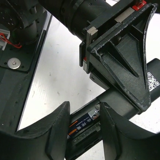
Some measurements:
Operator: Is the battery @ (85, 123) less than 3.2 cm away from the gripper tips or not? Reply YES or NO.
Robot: YES
